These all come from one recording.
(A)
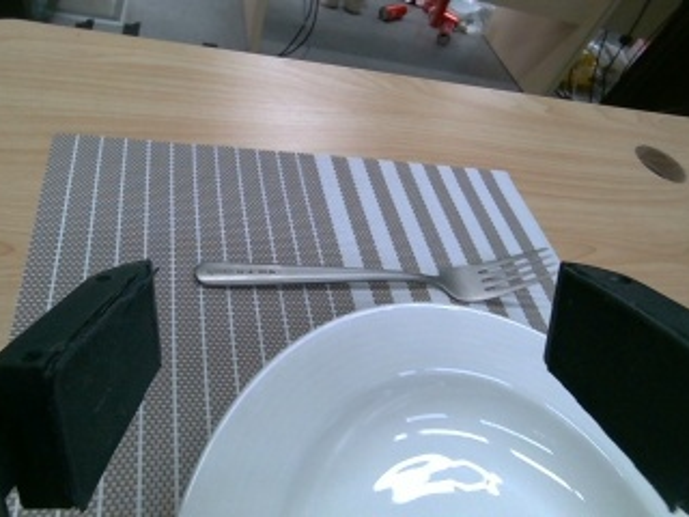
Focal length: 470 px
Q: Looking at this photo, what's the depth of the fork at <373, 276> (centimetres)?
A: 25.0 centimetres, roughly.
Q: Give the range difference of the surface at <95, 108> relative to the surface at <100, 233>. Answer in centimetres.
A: 5.2 centimetres behind.
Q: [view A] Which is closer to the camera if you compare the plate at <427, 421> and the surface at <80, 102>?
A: The plate at <427, 421>.
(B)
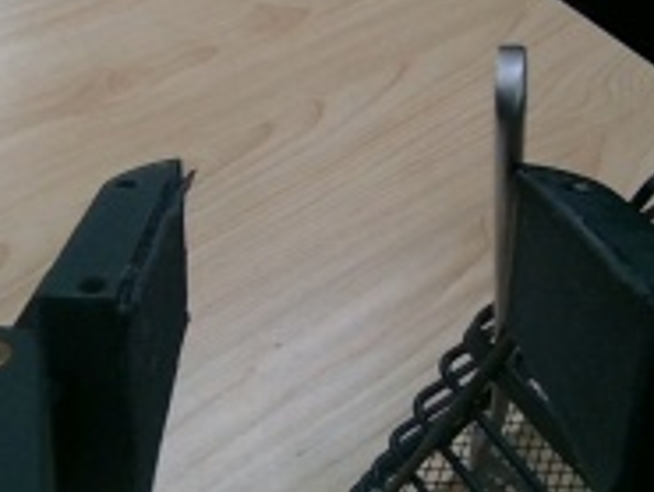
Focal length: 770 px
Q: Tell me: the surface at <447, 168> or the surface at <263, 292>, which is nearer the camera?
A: The surface at <263, 292> is closer to the camera.
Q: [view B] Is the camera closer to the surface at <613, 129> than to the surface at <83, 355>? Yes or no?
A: No
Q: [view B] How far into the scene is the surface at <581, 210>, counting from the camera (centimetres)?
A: Looks like 9.0 centimetres.
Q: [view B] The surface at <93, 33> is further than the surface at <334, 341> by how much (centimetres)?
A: Approximately 7.5 centimetres.
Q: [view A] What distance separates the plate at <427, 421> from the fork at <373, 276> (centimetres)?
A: Looks like 8.2 centimetres.
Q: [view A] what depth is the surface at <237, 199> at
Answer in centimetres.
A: About 25.9 centimetres.
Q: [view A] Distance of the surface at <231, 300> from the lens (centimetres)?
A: About 21.9 centimetres.
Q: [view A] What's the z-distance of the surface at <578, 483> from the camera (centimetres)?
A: That's 19.6 centimetres.
